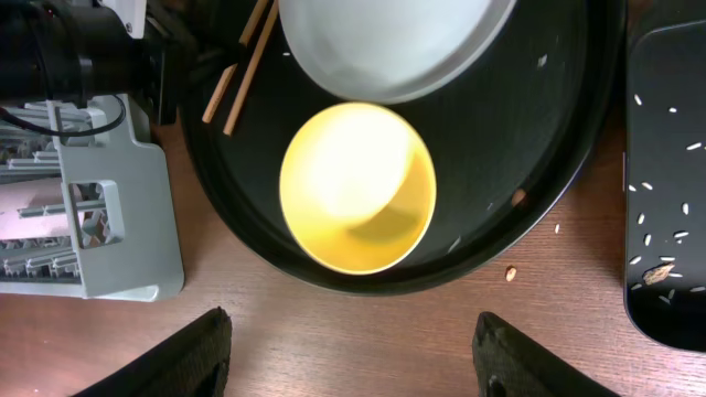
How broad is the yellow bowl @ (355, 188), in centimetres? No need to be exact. Best guess: 12 cm.
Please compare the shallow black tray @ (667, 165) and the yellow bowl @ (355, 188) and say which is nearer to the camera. The nearer one is the shallow black tray.
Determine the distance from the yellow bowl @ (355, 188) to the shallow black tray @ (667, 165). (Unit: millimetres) Around 199 mm.
